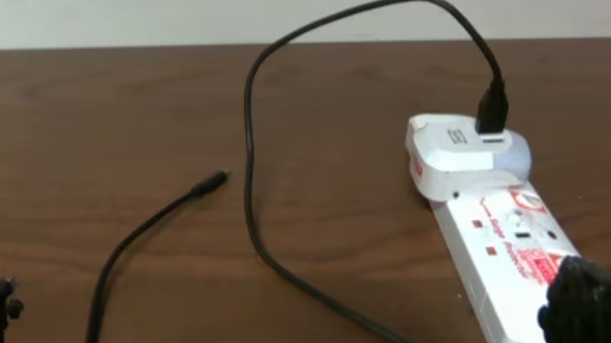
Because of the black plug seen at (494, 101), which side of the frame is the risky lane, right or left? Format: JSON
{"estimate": "right"}
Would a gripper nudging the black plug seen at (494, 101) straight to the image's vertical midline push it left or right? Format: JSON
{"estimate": "left"}
